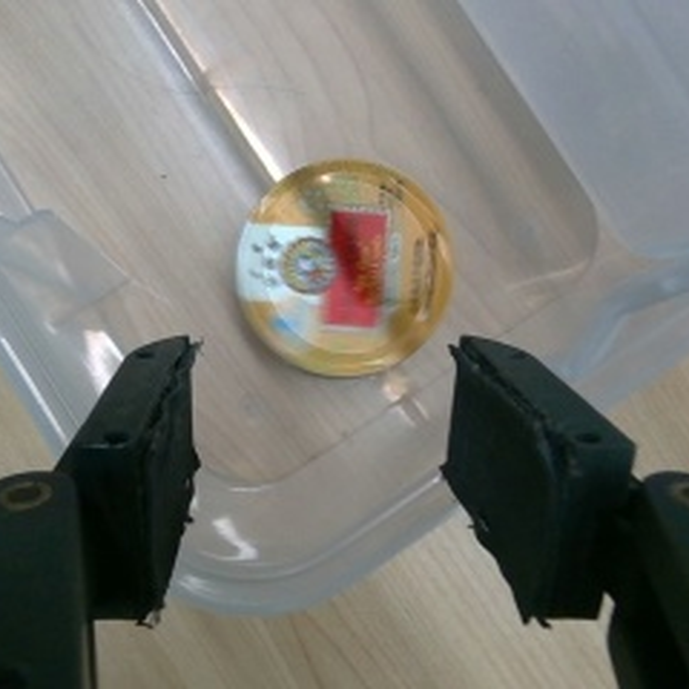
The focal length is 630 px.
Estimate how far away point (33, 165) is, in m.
0.227
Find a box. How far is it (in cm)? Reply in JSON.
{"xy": [638, 139], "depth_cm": 23.4}
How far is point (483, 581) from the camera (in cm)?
22.4
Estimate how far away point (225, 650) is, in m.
0.220
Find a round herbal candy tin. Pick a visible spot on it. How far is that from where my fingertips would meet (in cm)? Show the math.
Where the fingertips would meet: pixel (321, 380), depth ≈ 11.2 cm
Round herbal candy tin: pixel (343, 271), depth ≈ 21.2 cm
Forward = object depth − fingertip depth = 21.2 − 11.2 = 10.0 cm
Right of the fingertips ≈ 1.5 cm
Down from the fingertips ≈ -3.1 cm
Straight-line distance = √(forward² + right² + down²) = √(10.0² + 1.5² + (-3.1)²) = 10.6 cm
